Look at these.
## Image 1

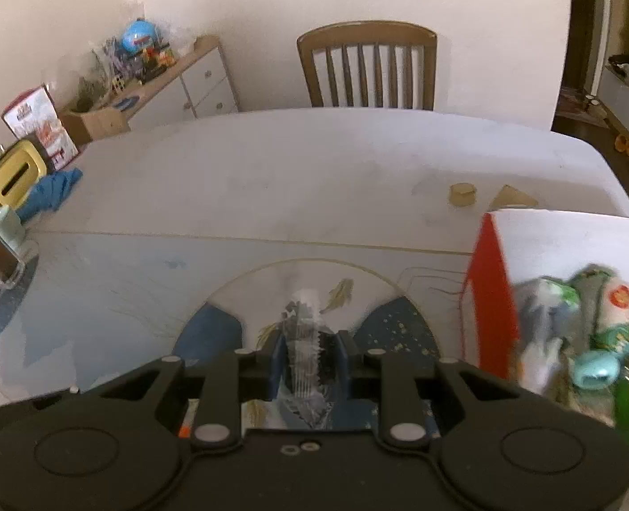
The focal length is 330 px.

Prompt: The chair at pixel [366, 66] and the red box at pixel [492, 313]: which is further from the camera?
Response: The chair

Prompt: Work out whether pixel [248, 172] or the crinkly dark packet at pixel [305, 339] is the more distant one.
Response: Pixel [248, 172]

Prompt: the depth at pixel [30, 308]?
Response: 36.5 cm

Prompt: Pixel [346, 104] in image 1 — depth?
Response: 112.1 cm

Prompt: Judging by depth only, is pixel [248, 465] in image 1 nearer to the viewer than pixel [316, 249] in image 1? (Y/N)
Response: Y

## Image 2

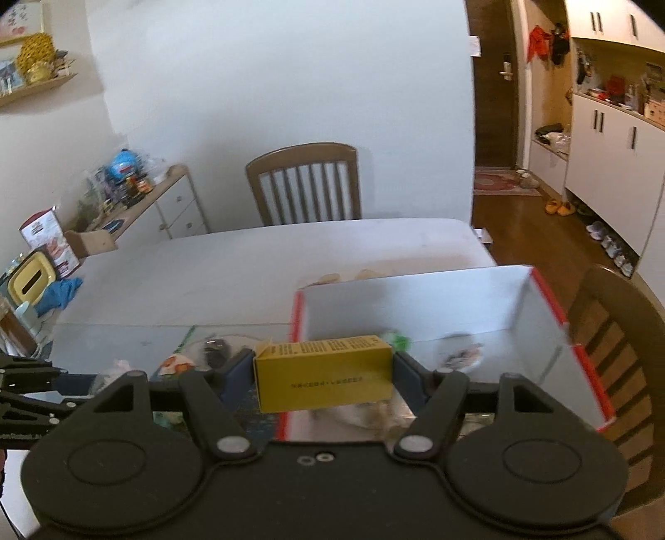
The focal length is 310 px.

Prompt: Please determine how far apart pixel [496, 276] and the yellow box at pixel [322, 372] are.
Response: 27.7 cm

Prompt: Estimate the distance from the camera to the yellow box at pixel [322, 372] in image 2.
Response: 13.4 cm

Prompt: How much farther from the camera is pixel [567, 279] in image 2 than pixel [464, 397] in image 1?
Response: 134.4 cm

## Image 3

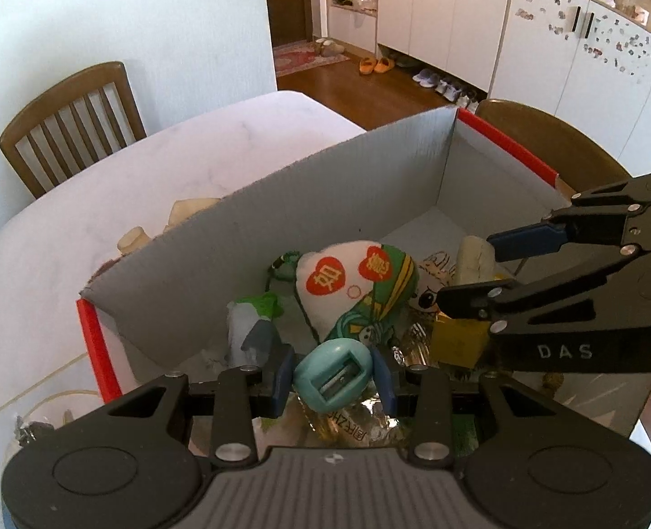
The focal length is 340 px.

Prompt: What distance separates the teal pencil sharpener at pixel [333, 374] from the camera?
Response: 14.1 cm

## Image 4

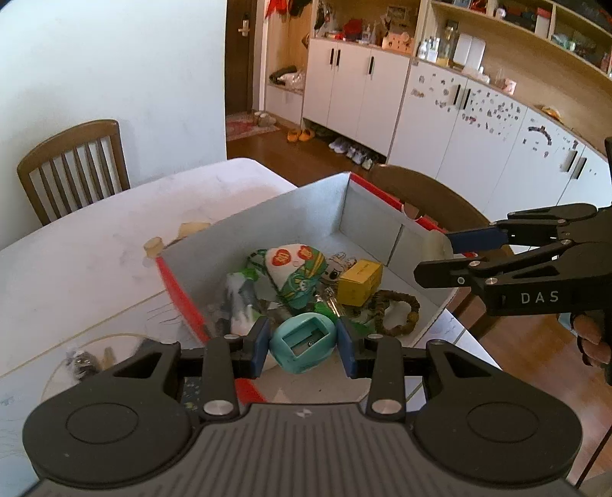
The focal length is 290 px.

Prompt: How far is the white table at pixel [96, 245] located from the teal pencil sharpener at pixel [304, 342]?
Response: 42.8 cm

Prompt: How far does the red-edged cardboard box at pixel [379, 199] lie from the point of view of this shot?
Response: 36.6 cm

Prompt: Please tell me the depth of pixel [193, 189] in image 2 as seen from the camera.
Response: 132.3 cm

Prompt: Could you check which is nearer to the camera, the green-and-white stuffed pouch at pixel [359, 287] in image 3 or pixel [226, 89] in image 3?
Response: The green-and-white stuffed pouch at pixel [359, 287] in image 3

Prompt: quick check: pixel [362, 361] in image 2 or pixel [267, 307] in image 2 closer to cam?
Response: Pixel [362, 361] in image 2

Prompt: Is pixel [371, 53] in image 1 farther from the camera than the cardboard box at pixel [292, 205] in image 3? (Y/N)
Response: Y

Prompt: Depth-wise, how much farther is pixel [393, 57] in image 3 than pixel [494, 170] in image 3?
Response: 191.9 cm

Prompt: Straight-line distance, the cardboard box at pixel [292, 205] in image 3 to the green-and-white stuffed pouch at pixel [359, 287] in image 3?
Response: 6.4 cm

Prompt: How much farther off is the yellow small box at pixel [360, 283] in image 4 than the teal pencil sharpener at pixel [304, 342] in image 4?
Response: 17.3 cm

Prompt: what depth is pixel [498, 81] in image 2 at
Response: 205.3 cm

